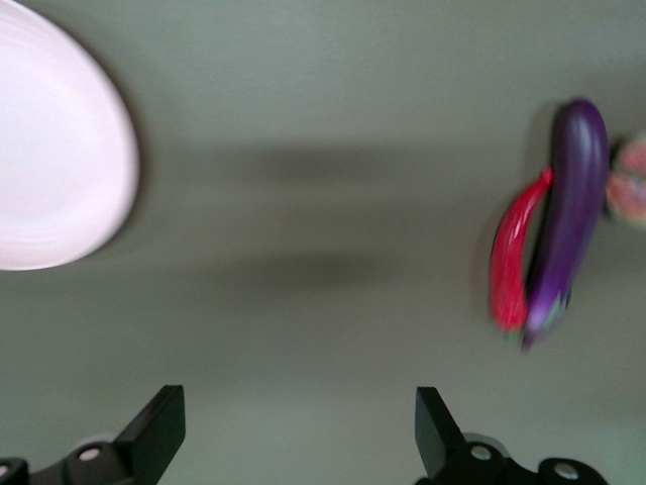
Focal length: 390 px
Please determine the vector pointing from the gripper's fingertips to the eggplant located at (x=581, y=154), with components in cm along the camera axes (x right, y down, z forward). [22.1, -13.9, 15.5]
The red chili pepper's position minus the fingertip position, in camera axes x right, y down, z forward, units of cm: what is it? [19.0, -1.4, 22.0]
